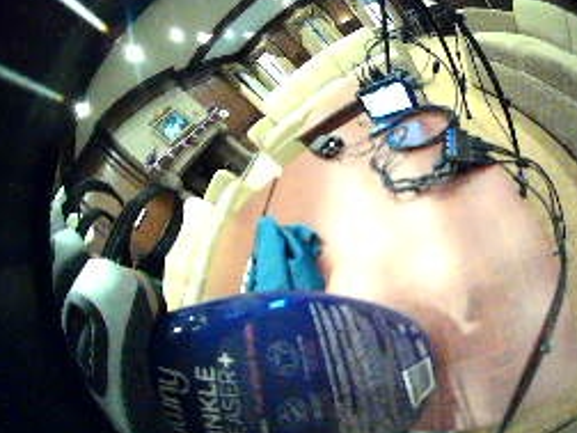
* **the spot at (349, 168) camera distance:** 39cm
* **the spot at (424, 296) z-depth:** 15cm
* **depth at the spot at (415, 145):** 26cm
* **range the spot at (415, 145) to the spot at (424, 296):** 25cm
